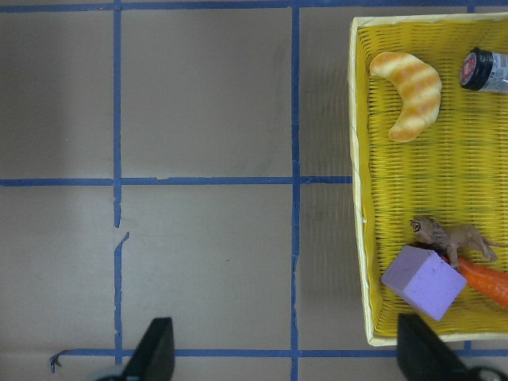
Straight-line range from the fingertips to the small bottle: 17.0 inches.
